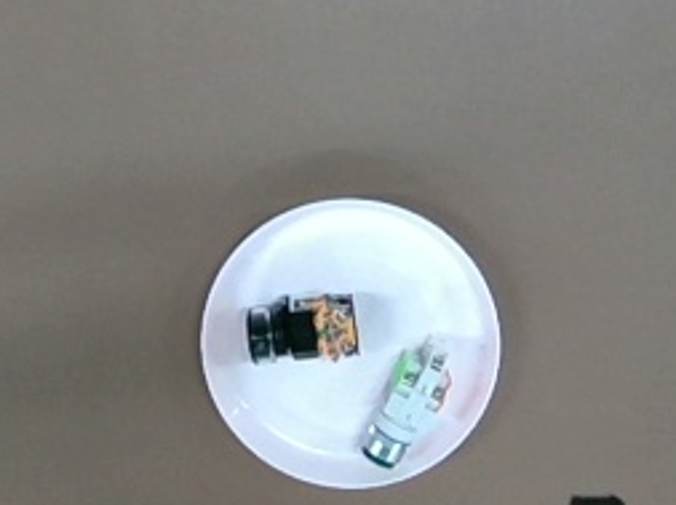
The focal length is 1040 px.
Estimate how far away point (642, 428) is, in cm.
65.5
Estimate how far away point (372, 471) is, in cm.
65.0
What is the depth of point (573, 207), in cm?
64.1
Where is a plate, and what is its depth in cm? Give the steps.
Location: (300, 412)
Endpoints: (201, 344), (498, 344)
Apparent size = 498 - 201 = 297 px
Real size ≈ 18.4 cm
Depth = focal length * real size / apparent size = 1040 * 18.4 / 297 = 64.4 cm
